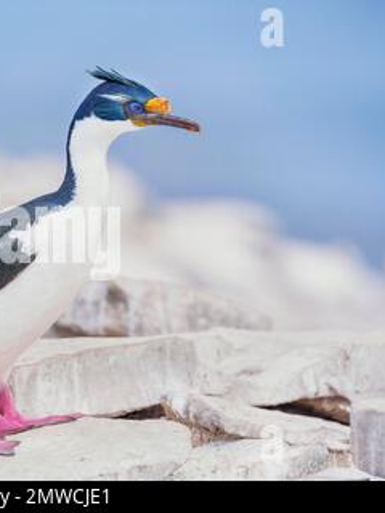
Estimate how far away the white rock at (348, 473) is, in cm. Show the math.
Edges: (302, 479), (384, 479)
Real span ≈ 33.5 cm
Span in pixels = 384 - 302 = 82 px
Focal length ≈ 1430 px
Distance from the camera = focal length · real span / span in pixels = 1430 · 33.5 / 82 = 584.2 cm
